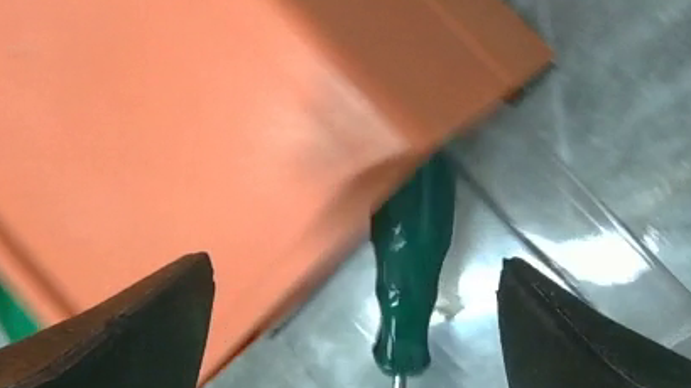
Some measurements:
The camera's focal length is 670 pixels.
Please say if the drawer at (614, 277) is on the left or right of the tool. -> right
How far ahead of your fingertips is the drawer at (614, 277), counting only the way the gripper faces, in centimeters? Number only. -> 7.9
